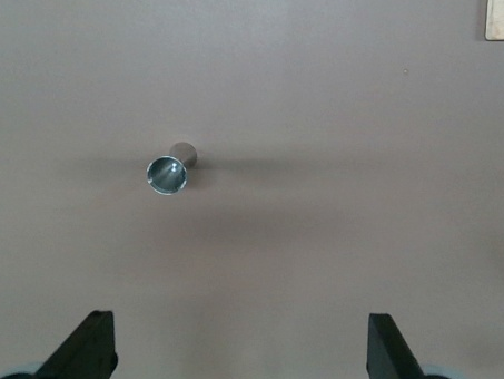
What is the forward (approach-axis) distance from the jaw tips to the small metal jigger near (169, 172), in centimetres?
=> 36.9 cm
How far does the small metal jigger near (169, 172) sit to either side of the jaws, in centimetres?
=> left 11.5 cm
